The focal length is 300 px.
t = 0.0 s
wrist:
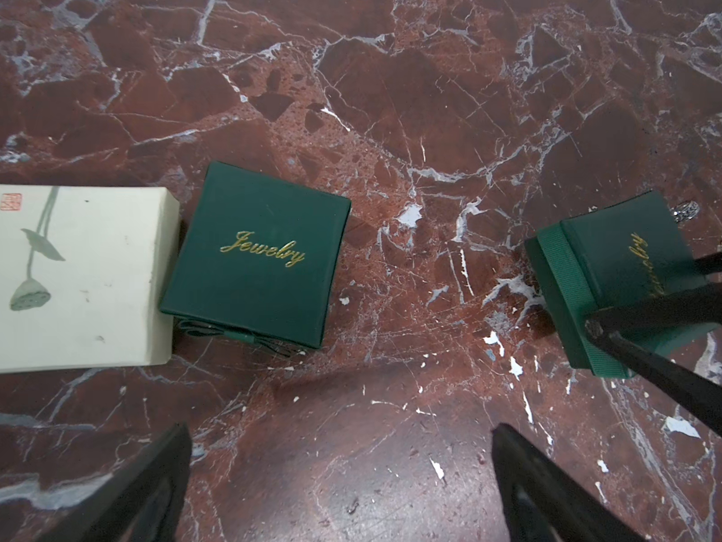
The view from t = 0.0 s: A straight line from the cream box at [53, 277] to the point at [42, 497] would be 11 centimeters long.
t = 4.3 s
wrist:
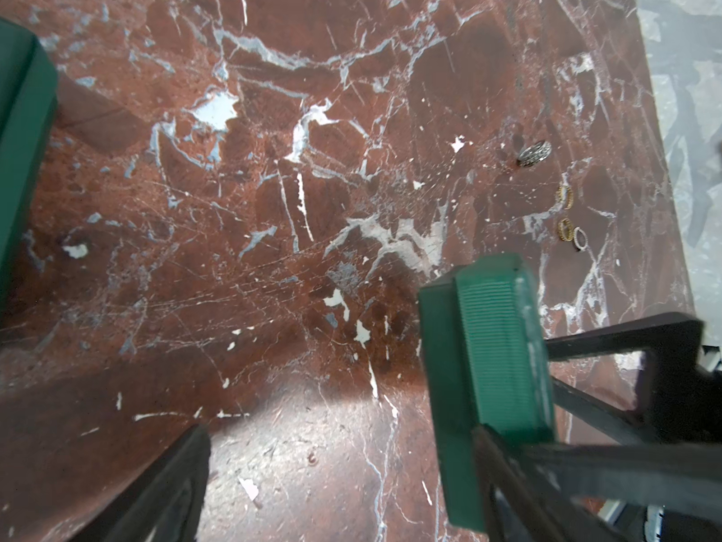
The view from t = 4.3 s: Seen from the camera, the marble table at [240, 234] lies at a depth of 14 centimeters.
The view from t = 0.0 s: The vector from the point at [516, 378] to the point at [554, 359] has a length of 3 centimeters.
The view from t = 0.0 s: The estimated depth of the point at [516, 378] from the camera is 22 centimeters.
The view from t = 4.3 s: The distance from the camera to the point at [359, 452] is 16 centimeters.
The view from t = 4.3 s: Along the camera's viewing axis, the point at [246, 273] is 14 centimeters out.
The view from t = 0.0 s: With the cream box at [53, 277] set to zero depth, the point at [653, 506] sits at 8 centimeters.
